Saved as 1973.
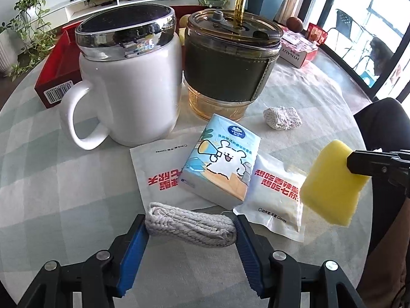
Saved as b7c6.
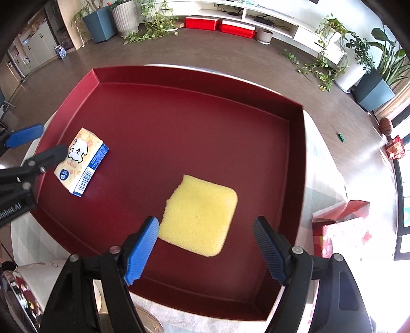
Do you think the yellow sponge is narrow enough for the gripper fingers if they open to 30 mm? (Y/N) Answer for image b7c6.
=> N
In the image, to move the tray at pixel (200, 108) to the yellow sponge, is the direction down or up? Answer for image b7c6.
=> down
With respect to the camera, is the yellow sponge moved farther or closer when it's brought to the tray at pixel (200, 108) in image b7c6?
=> farther
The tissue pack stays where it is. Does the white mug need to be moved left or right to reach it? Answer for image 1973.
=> right
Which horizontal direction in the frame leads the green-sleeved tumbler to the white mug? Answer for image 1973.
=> left
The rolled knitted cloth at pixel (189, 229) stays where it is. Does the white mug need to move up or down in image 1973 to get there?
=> down
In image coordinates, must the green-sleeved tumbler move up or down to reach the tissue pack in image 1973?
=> down
